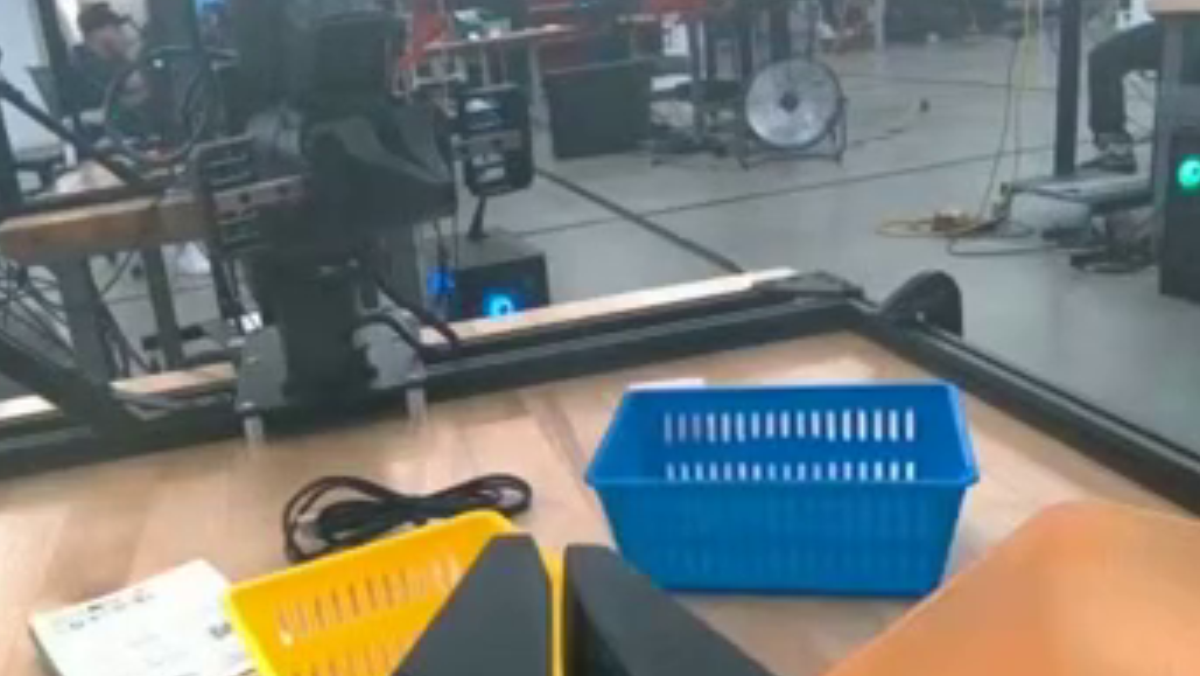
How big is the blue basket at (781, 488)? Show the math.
Actual size ≈ 14.1 cm
Edges: (596, 488), (967, 488)
Size in the image = 967 − 596 = 371 px
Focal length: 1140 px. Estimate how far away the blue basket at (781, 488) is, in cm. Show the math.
Distance from the camera = focal length × actual size / size in the image = 1140 × 14.1 / 371 = 43.3 cm
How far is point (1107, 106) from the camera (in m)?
3.895
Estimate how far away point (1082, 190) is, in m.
3.793
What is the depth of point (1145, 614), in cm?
36.8
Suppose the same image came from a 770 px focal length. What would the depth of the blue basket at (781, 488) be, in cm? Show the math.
Distance from the camera = focal length × actual size / size in the image = 770 × 14.1 / 371 = 29.3 cm
